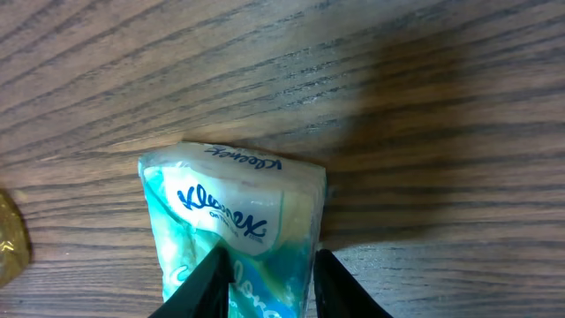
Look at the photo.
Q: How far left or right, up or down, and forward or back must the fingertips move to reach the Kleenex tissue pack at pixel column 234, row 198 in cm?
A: left 1.2 cm, up 2.8 cm, back 0.4 cm
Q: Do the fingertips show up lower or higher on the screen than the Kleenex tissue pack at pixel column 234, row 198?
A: lower
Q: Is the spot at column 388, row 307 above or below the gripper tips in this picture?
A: below
